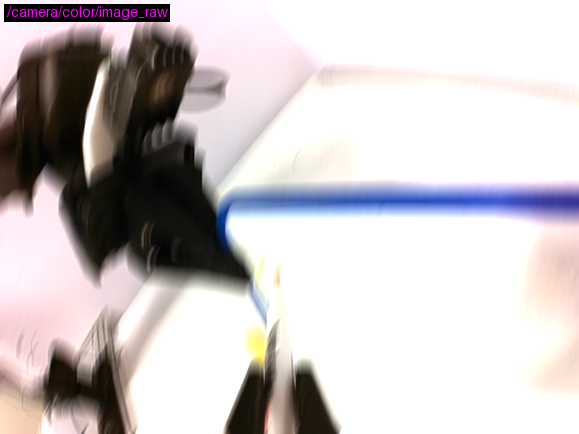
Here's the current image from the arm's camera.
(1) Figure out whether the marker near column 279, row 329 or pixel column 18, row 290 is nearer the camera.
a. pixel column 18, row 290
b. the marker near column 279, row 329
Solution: b. the marker near column 279, row 329
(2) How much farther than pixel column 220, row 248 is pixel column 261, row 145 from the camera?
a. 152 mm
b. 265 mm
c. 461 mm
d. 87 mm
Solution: c. 461 mm
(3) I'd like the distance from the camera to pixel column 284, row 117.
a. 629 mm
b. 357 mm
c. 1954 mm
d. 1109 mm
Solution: a. 629 mm
